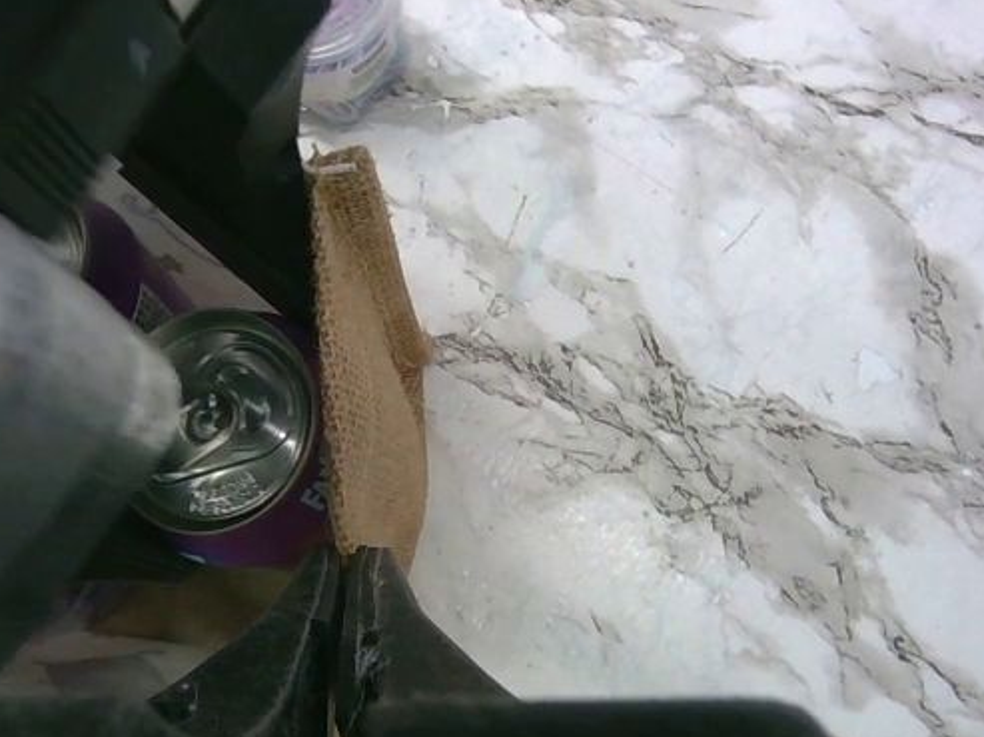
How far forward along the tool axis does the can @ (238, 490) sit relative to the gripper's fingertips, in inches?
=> 1.0 inches from the fingertips.
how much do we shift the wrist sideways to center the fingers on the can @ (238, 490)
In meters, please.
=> 0.026 meters to the left.
